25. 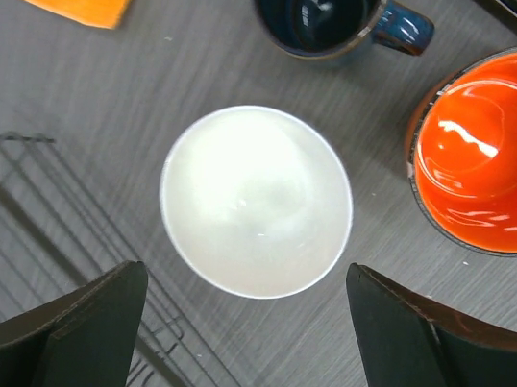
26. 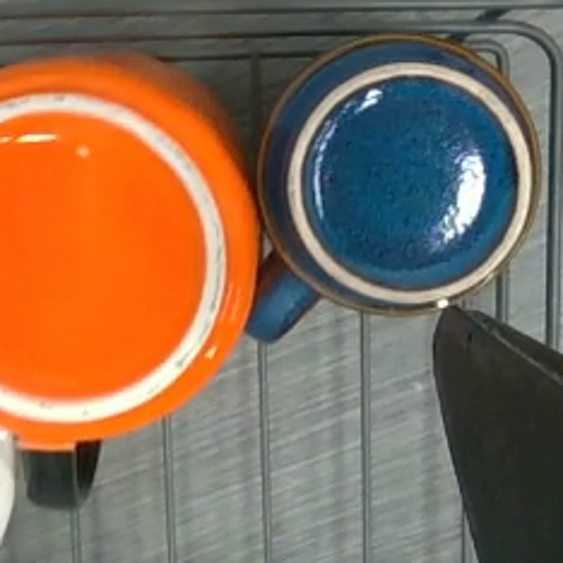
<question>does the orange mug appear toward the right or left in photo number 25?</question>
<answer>right</answer>
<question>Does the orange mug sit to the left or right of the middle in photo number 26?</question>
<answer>left</answer>
